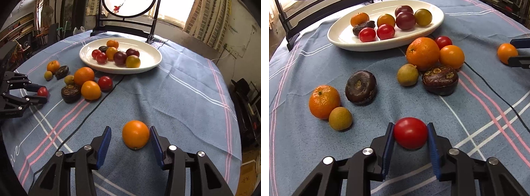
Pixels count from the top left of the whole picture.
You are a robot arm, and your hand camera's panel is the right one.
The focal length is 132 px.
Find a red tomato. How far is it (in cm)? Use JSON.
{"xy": [410, 133], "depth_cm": 10.2}
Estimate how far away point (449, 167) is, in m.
0.067
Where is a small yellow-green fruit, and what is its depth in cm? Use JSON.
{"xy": [408, 75], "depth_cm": 14.8}
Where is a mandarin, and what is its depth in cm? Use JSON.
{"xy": [324, 102], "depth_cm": 12.3}
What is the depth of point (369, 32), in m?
0.202
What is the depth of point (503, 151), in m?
0.099
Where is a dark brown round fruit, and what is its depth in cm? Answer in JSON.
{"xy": [440, 80], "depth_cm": 13.9}
